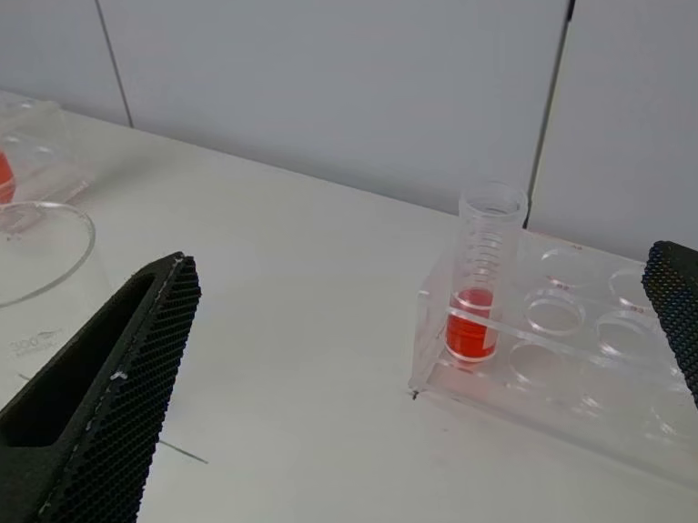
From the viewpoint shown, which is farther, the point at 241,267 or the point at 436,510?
the point at 241,267

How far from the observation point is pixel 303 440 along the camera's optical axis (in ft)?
1.009

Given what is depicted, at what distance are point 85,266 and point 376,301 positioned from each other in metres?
0.186

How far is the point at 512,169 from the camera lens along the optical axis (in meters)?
0.438

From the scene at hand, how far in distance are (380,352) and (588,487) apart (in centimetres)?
13.6

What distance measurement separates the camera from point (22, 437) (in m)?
0.081

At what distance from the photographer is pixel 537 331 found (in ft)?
0.931

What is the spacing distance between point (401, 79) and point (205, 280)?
20.2 cm

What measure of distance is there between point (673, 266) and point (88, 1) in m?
0.564

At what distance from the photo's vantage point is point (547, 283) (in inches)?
11.73

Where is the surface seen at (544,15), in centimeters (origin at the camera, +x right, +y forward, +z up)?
(12.1, 36.8, 15.2)

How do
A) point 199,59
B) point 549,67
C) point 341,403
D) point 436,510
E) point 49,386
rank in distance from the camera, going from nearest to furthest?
1. point 49,386
2. point 436,510
3. point 341,403
4. point 549,67
5. point 199,59

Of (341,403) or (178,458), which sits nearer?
(178,458)

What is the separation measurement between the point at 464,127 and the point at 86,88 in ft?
1.283

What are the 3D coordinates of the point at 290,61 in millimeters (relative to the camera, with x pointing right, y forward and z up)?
(-45, 475, 157)

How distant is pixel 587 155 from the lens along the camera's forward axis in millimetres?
405

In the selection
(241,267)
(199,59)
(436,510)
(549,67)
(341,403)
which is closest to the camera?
(436,510)

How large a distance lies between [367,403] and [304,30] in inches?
11.27

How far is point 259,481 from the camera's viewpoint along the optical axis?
290 millimetres

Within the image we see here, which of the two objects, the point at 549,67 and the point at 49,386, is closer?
the point at 49,386

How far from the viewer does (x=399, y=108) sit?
454 mm

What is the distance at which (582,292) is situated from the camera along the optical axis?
296 mm

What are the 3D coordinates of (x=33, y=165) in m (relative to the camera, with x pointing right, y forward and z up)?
(-0.245, 0.474, 0.074)
